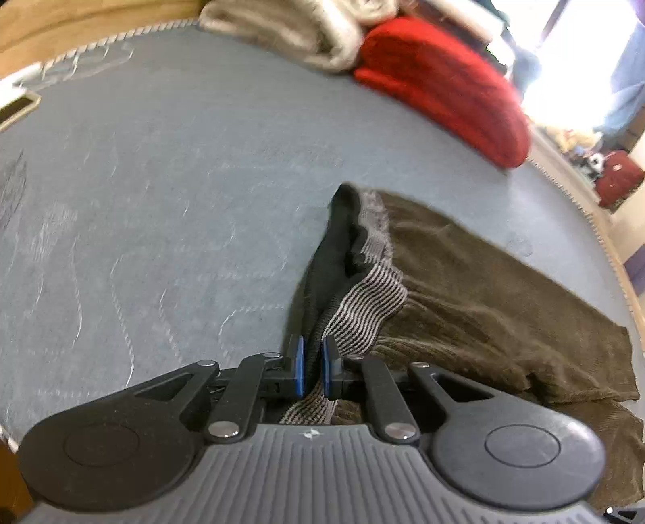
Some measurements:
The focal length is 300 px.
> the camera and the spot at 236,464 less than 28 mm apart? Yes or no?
No.
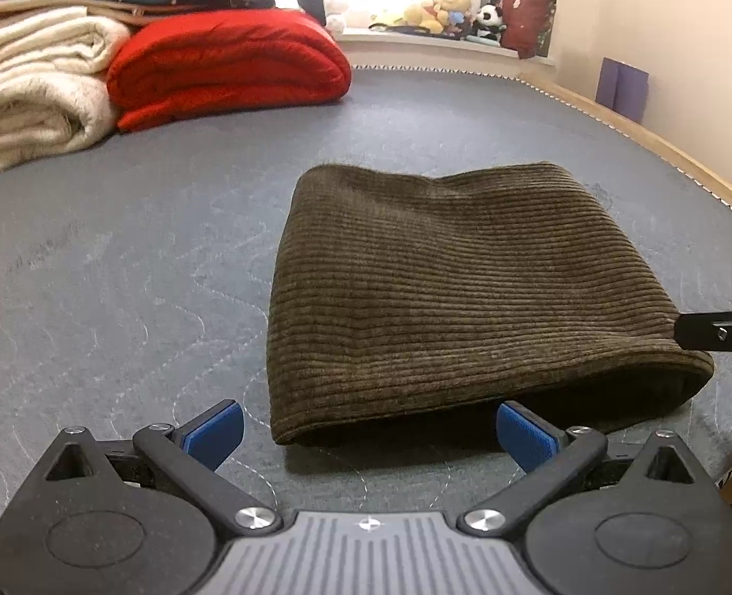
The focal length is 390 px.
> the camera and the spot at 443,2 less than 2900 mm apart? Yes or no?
Yes.
